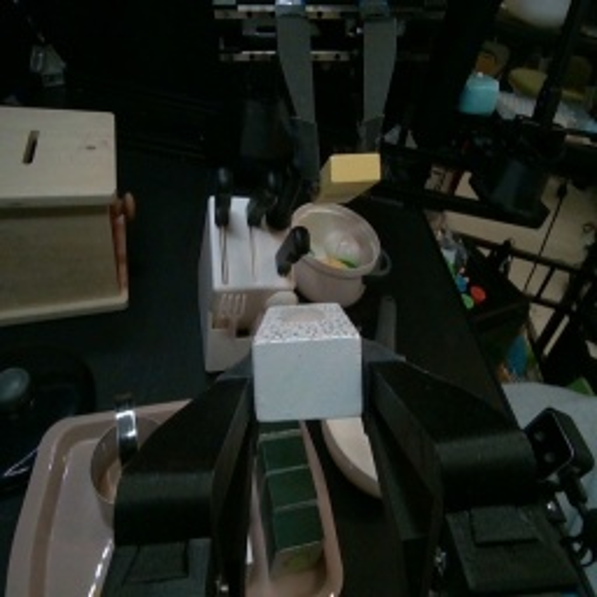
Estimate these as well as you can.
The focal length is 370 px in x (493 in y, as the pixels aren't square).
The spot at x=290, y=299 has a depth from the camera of 14 inches.
